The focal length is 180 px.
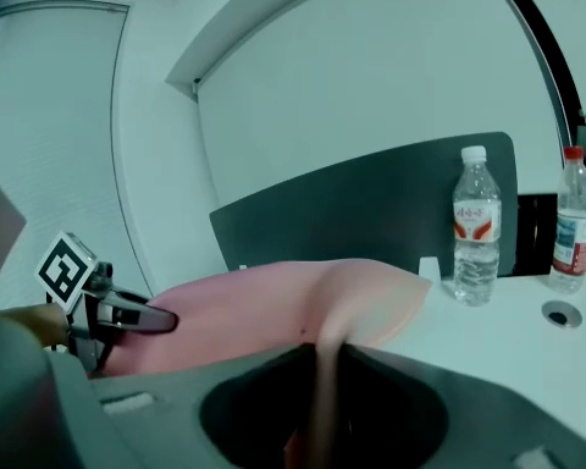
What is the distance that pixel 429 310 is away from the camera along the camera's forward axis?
218 millimetres

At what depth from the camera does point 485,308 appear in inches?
6.58

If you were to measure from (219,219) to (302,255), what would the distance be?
1.096 ft

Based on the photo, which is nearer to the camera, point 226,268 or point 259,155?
point 259,155

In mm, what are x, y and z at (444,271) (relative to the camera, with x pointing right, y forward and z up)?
(270, 256, -63)

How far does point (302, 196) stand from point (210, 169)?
70.5 cm

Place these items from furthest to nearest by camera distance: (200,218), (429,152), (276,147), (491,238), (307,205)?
(200,218), (276,147), (307,205), (429,152), (491,238)

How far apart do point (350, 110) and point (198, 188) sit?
29.54 inches

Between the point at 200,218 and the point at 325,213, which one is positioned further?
the point at 200,218

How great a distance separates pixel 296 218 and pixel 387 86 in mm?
429

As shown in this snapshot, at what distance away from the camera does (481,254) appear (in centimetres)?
16.4

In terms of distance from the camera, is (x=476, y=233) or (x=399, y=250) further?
(x=399, y=250)

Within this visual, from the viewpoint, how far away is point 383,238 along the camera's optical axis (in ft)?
1.026

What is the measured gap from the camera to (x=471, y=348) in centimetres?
12.7

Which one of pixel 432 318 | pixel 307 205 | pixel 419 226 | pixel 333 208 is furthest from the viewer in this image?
pixel 307 205

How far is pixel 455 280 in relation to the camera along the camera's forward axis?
215 millimetres

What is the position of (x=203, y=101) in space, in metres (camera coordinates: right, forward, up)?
(-0.470, 0.817, 0.664)

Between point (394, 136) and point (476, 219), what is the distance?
34.6 cm

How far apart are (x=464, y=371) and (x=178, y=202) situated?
1.021m

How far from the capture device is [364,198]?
1.031ft

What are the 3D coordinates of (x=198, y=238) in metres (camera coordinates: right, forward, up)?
(-0.447, 0.850, -0.014)

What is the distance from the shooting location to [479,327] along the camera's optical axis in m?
0.145

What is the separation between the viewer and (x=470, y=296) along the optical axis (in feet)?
0.613
